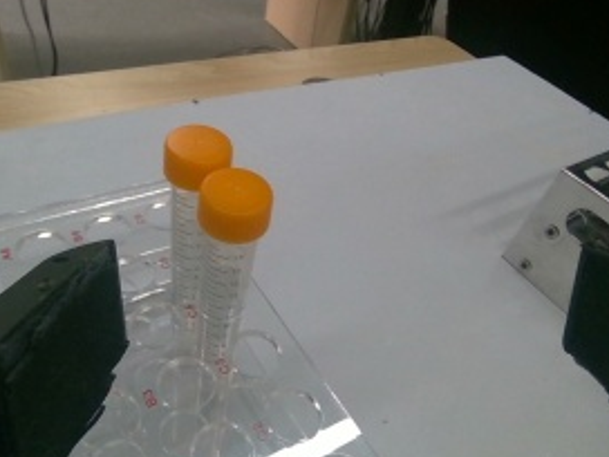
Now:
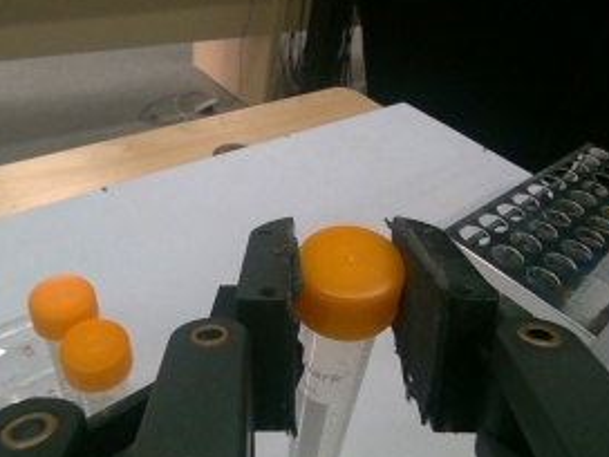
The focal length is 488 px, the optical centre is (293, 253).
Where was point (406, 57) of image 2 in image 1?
[494, 23]
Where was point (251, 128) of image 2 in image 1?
[341, 65]
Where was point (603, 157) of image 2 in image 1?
out of view
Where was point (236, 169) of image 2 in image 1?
[328, 99]
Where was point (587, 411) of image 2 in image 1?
on the gripper
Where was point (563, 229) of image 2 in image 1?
out of view
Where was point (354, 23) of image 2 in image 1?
out of view
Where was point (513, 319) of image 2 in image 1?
on the gripper
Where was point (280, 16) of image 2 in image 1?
out of view
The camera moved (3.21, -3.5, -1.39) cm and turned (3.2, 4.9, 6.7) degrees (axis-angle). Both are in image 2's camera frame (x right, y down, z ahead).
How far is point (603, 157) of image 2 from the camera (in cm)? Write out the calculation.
In image 1: out of view, so can't triangulate
Estimated depth ≈ 41.3 cm
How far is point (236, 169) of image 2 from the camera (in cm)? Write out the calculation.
In image 1: (328, 99)
Lens distortion: small
Corrected for the turn = (328, 99) rotated by (-3.2, -4.9, -6.7) degrees = (270, 128)
Shift in y = 128 − 169 = -41 px
Pixels from centre = 128 − 253 = -125 px
Depth = (focal length × move down − pixels from centre × move ahead) / shift = (488 × (-3.5) − (-125) × (-1.39)) / (-41) = (-1708 − 173.75) / (-41) = -1881.75 / (-41) = 45.9 cm
